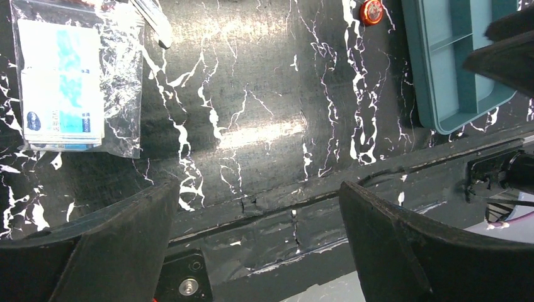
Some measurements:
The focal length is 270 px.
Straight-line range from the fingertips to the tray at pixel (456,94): 36.3 centimeters.
